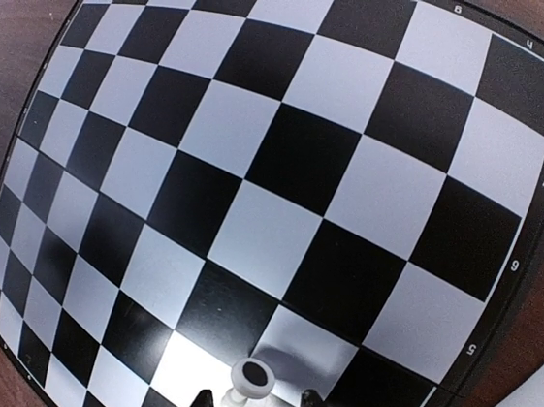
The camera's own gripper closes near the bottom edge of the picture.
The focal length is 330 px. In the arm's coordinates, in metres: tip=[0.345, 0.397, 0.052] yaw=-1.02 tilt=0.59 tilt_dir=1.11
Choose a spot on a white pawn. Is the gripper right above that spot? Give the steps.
White pawn: at (252, 377)
Spot straight below the gripper: (260, 402)
Gap right in the picture ≈ -0.003 m
Gap up in the picture ≈ 0.008 m
Picture right, in the arm's axes = (cos(yaw), sin(yaw)) = (cos(-1.02), sin(-1.02)) = (0.523, -0.852)
Picture up, in the arm's axes = (-sin(yaw), cos(yaw)) = (0.852, 0.523)
Move = gap right × picture right + gap up × picture up = -0.003 × (0.523, -0.852) + 0.008 × (0.852, 0.523) = (0.005, 0.007) m
Goal = tip + move = (0.345, 0.397) + (0.005, 0.007) = (0.350, 0.404) m
Distance to move = √(0.005² + 0.007²) = 0.009 m
Lined up (within 0.02 m)? 0.009 < 0.02, so yes
